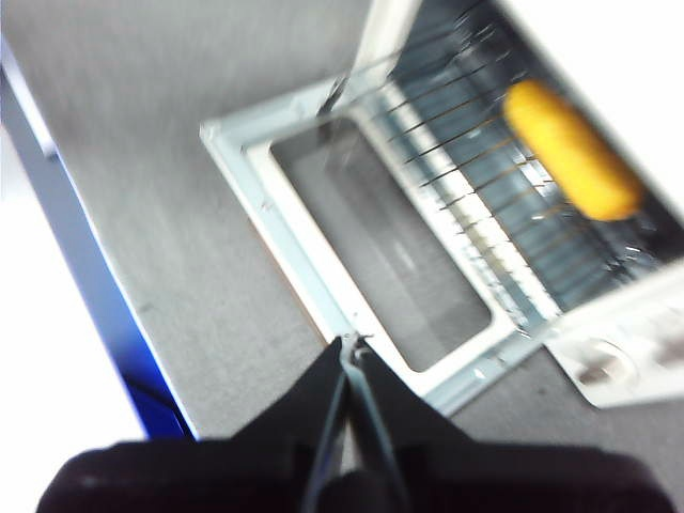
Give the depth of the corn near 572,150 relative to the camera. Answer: 14.5in
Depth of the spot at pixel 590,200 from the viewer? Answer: 14.4in
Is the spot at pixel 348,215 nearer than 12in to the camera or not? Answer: no
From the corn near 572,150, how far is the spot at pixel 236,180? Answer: 10.2in
